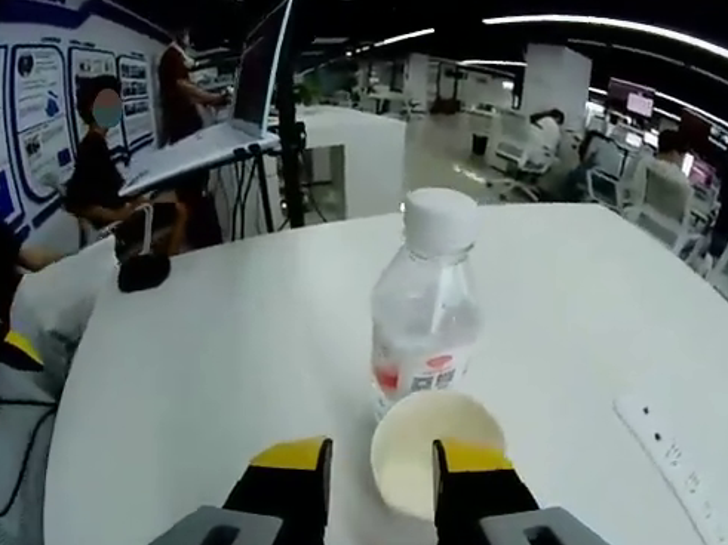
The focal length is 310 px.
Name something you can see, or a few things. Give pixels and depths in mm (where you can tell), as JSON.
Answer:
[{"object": "paper cup", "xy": [404, 465]}, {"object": "clear plastic bottle", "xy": [427, 320]}, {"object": "white power strip", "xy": [682, 489]}, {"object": "dark computer mouse", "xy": [144, 271], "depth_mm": 387}]

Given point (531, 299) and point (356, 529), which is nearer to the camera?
point (356, 529)

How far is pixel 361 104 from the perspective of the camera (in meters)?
4.831

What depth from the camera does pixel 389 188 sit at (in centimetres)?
194.8

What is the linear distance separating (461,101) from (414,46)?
50.86 inches

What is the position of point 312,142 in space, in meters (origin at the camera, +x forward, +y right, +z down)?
(1.739, -0.311, -0.778)

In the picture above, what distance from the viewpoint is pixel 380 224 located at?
1.685ft

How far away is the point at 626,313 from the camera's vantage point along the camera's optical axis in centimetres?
32.2

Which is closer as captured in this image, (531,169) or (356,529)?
(356,529)

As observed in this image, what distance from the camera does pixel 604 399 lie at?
0.720 ft

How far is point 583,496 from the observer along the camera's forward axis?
0.147 meters

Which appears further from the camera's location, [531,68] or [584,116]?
[531,68]

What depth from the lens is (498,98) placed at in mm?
4178

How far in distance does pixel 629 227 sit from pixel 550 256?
1.428 ft

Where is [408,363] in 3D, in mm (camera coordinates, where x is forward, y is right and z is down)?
(150, 22, 45)

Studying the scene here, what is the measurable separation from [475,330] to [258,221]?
1611mm

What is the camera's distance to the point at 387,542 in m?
0.144

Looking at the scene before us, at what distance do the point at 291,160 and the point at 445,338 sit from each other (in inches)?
23.56
